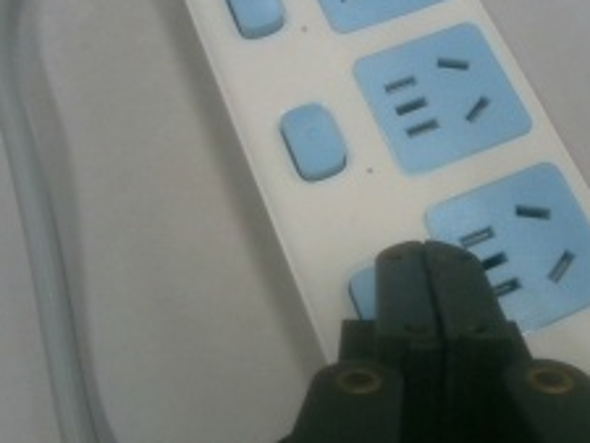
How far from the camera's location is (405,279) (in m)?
0.089

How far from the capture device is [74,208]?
0.549 ft

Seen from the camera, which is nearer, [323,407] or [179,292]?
[323,407]

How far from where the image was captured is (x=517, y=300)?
0.117m

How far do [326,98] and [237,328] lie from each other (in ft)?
0.207

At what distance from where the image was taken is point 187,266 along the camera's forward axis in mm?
158

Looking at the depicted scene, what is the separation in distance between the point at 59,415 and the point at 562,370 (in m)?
0.124

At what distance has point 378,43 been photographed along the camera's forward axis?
141 millimetres

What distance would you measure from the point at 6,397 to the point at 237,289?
0.207 feet

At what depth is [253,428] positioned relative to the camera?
0.142 meters

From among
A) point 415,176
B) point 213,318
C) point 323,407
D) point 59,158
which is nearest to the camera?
point 323,407

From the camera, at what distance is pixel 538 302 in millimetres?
116

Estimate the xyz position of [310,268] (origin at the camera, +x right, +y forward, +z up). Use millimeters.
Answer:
(4, 125, -10)

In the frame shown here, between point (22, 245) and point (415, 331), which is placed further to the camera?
point (22, 245)

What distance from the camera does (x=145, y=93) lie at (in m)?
0.177

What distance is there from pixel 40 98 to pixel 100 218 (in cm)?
4.4

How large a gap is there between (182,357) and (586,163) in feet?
0.405

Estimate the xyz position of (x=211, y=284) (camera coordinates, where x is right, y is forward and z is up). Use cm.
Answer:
(-2.2, 15.6, -1.7)

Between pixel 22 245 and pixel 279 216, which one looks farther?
pixel 22 245

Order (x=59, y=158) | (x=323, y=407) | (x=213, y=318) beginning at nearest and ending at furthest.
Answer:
(x=323, y=407), (x=213, y=318), (x=59, y=158)

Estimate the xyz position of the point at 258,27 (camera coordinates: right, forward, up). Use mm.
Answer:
(-8, 144, 47)

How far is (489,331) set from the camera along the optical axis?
0.075m

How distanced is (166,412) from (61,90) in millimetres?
100
